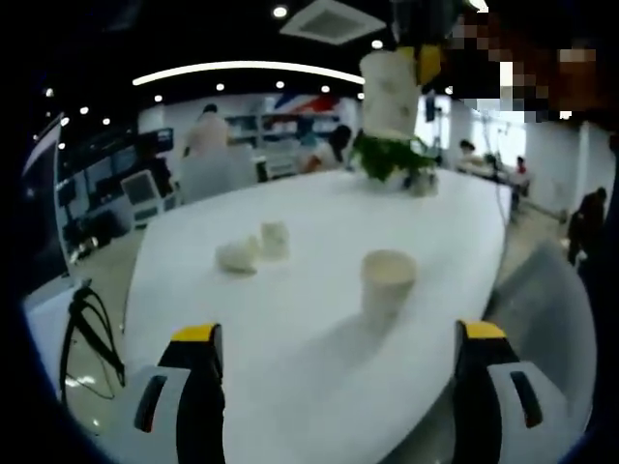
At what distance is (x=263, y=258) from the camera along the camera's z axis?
1.478ft

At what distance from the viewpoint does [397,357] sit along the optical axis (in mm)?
229

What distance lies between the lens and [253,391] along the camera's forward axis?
0.183 meters

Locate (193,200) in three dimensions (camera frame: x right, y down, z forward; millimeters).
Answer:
(-753, -204, 944)

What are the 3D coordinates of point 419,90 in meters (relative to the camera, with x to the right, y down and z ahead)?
(0.087, -0.144, 0.150)

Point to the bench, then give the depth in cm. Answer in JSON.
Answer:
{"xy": [319, 242], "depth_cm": 51.3}

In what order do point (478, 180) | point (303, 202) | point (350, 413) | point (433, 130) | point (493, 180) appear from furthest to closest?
point (433, 130), point (493, 180), point (478, 180), point (303, 202), point (350, 413)

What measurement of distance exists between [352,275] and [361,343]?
0.154 m

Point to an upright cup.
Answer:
(389,282)

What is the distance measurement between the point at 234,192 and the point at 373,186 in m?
0.759

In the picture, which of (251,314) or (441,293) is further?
(441,293)

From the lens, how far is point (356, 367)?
220 millimetres

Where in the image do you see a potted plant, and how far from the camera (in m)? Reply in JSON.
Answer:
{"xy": [392, 157], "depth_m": 0.815}

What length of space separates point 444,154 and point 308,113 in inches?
155.52

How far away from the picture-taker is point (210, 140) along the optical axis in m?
1.823

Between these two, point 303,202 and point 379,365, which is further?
point 303,202

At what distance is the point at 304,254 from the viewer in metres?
0.464

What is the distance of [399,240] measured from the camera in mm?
512

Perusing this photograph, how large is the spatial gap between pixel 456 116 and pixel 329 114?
3.739 m

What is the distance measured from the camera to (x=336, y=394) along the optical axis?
18.7 centimetres
